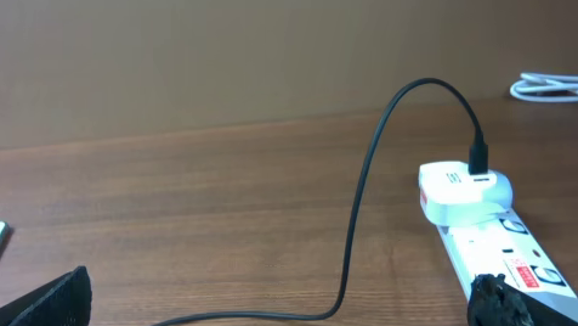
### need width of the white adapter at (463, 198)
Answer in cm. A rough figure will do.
About 7 centimetres across.

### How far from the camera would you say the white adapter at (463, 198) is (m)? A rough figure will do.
Looks like 0.32 metres.

